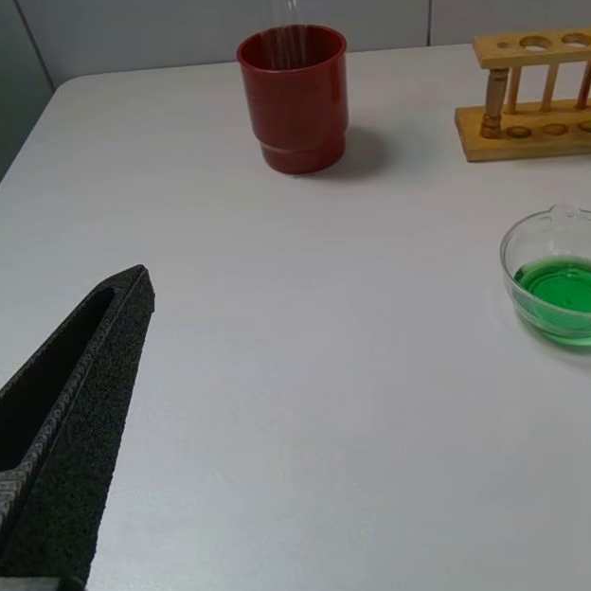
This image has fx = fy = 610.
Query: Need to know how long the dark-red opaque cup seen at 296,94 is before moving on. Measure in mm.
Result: 115
